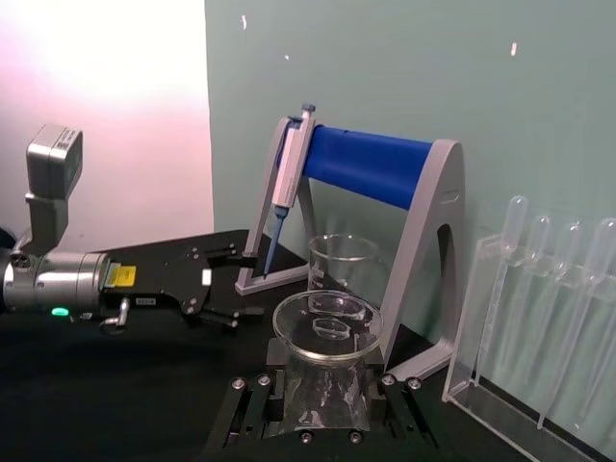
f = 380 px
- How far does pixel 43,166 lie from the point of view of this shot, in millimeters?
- 252 mm
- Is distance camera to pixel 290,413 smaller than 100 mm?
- no
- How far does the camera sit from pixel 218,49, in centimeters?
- 91.9 cm
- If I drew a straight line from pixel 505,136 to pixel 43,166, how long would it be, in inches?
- 16.1 in
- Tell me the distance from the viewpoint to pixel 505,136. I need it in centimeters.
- 38.7 cm
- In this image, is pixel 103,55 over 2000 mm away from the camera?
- no
